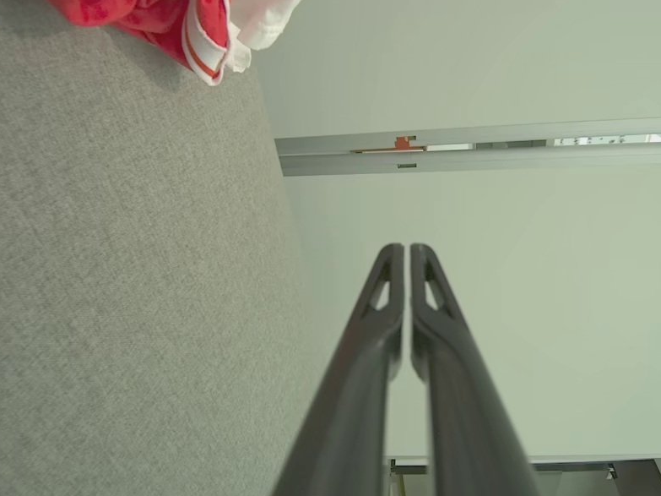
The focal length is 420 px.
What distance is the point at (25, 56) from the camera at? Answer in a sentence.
The distance from the camera to the point at (25, 56) is 168 mm.

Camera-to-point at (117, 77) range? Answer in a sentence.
The distance from the camera to the point at (117, 77) is 212 mm.

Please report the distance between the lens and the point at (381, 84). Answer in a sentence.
The estimated depth of the point at (381, 84) from the camera is 670 mm.

